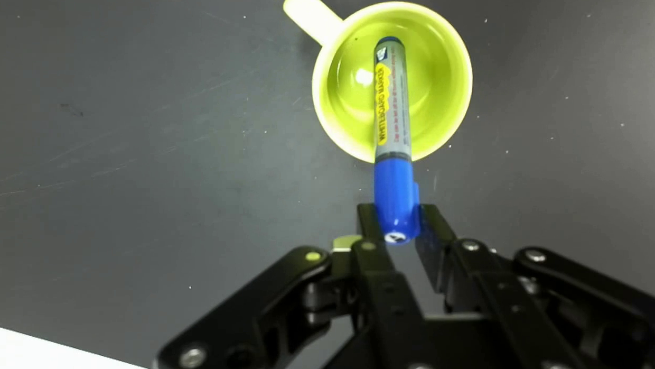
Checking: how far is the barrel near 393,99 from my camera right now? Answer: 20.4 centimeters.
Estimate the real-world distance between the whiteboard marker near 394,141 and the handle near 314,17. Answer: 9.4 centimeters.
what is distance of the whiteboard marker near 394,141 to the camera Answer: 18.8 centimeters.
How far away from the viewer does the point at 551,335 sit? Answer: 7.8 centimeters.
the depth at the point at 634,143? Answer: 30.5 centimeters.
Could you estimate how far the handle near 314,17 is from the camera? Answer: 22.5 centimeters.
